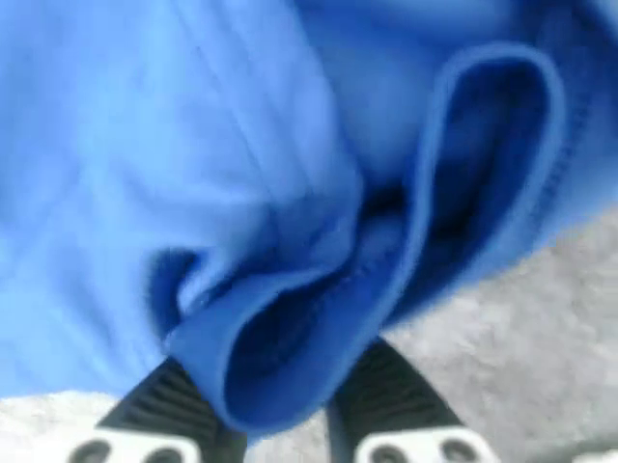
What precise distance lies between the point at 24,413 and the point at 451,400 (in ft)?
0.55

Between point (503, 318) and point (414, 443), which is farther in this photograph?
point (503, 318)

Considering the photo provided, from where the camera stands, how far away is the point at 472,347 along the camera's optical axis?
139 millimetres

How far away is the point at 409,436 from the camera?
3.07 inches

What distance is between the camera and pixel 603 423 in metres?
0.16

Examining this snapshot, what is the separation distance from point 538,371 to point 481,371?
1.8 centimetres

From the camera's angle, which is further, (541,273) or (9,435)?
(9,435)

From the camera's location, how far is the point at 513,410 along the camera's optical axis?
6.09 inches

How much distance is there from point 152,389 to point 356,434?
42 mm

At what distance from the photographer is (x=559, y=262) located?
4.67 inches

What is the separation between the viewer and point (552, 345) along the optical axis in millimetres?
136

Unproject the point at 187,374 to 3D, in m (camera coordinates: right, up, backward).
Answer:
(-0.028, -0.031, -0.095)

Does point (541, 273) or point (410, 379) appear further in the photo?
point (541, 273)

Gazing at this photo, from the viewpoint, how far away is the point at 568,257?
0.386 feet

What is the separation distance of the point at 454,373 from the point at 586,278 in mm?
52

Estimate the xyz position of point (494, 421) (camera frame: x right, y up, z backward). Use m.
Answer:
(0.064, -0.069, -0.158)

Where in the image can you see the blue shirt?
(241, 175)

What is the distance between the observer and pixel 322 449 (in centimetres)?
17.3
